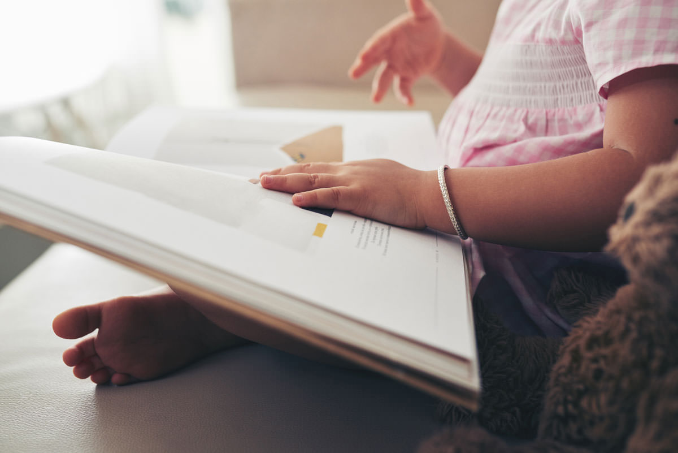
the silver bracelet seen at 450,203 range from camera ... 30 cm
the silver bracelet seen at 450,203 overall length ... 4 cm
